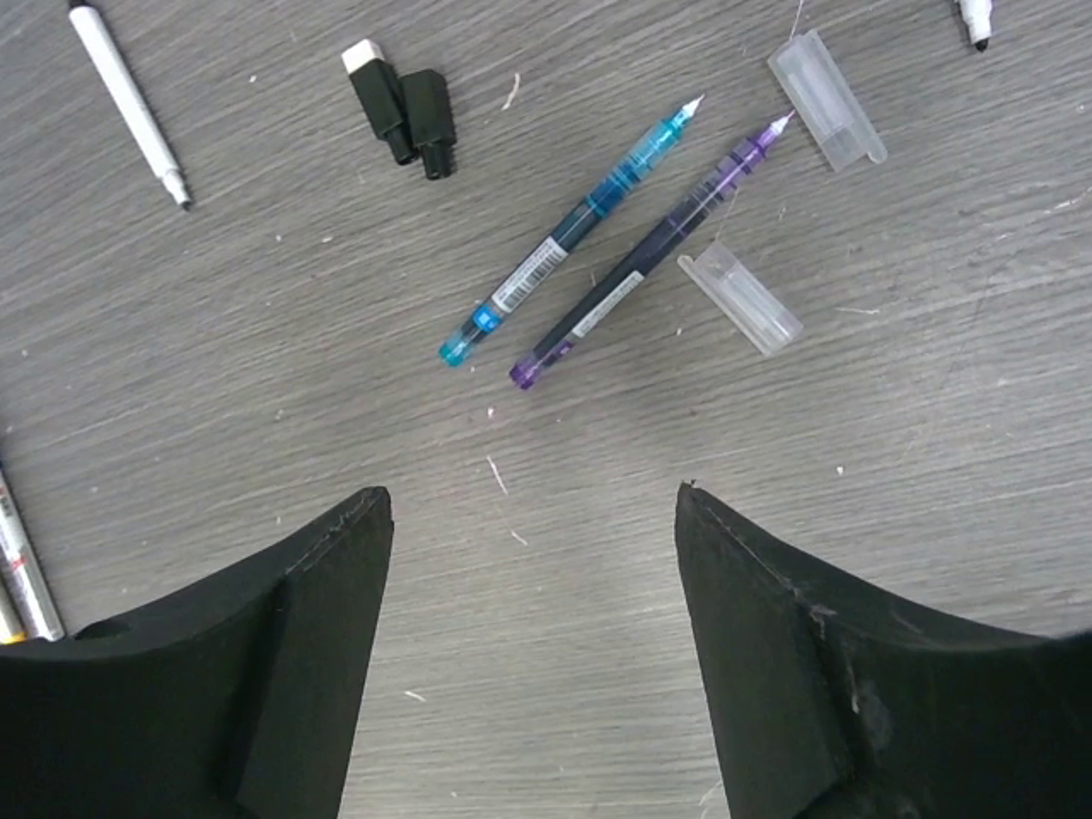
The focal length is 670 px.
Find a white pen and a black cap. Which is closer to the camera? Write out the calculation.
White pen: pixel (92, 33), depth: about 25.3 cm
Black cap: pixel (422, 86), depth: about 21.9 cm
Comparison: 21.9 < 25.3
Closer to the camera: black cap
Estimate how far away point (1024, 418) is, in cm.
20.6
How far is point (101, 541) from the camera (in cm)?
32.5
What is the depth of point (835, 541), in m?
0.231
